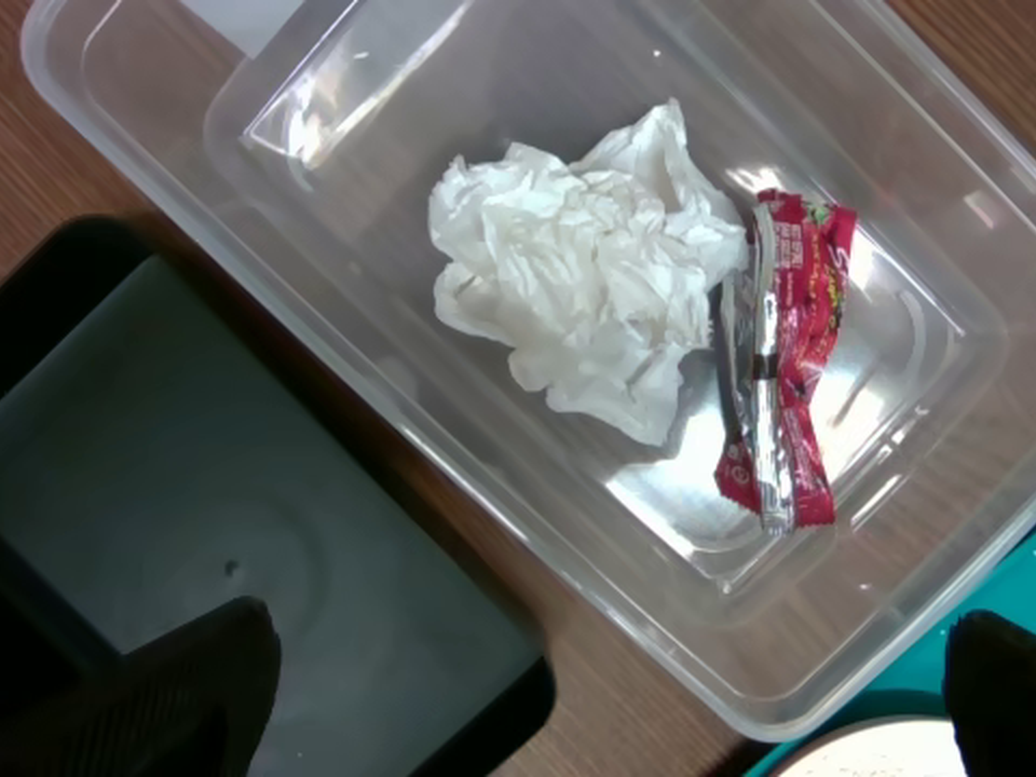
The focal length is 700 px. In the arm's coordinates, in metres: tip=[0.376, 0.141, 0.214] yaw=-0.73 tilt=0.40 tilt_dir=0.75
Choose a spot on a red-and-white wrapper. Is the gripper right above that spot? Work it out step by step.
Red-and-white wrapper: pixel (791, 324)
Spot straight below the gripper: (597, 437)
Error right in the picture ≈ 0.076 m
Error up in the picture ≈ 0.050 m
Picture right, in the arm's axes = (cos(yaw), sin(yaw)) = (cos(-0.73), sin(-0.73)) = (0.745, -0.667)
Picture up, in the arm's axes = (-sin(yaw), cos(yaw)) = (0.667, 0.745)
Move = error right · picture right + error up · picture up = 0.076 · (0.745, -0.667) + 0.050 · (0.667, 0.745) = (0.090, -0.013) m
Goal = tip + move = (0.376, 0.141) + (0.090, -0.013) = (0.466, 0.128) m
Length of the move = √(0.090² + (-0.013)²) = 0.091 m
Lined up (within 0.02 m)? 0.091 ≥ 0.02, so no
